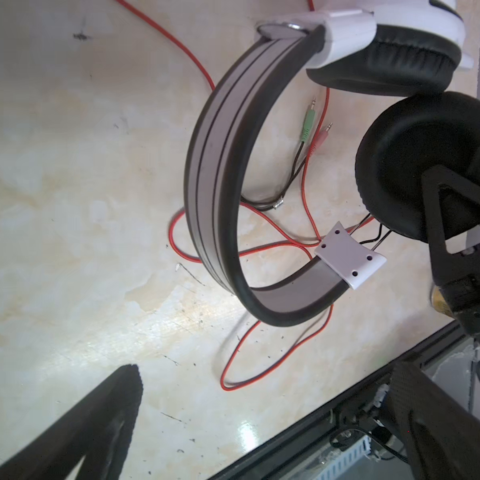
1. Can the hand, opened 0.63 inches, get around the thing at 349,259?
No
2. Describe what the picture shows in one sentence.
A pair of black and white headphones with a damaged-looking frame and loose red cables lies on a glossy cream surface, with two dark gripper fingers at the bottom of the view.
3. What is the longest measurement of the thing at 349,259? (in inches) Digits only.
1.8
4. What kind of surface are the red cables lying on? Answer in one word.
Tile
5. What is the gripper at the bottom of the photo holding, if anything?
The gripper isn't holding anything.
